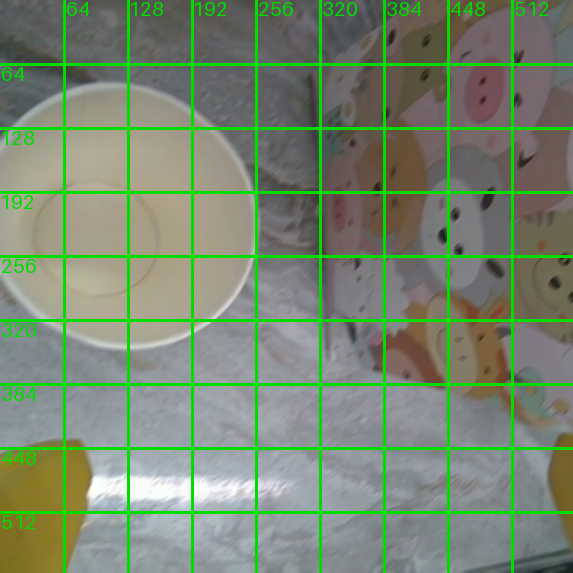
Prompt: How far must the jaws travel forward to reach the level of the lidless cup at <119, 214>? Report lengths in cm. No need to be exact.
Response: about 17 cm

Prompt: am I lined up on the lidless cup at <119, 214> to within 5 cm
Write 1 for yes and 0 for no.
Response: 0

